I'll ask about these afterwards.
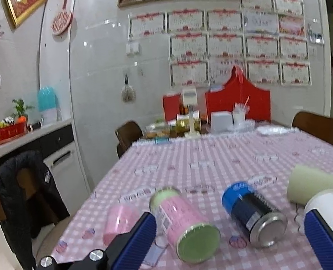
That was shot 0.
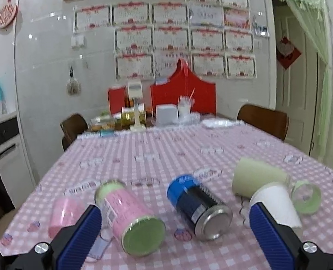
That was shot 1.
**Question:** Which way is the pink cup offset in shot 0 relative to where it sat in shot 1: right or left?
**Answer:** right

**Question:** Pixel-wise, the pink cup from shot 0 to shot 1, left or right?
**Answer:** left

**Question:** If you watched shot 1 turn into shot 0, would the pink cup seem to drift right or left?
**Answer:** right

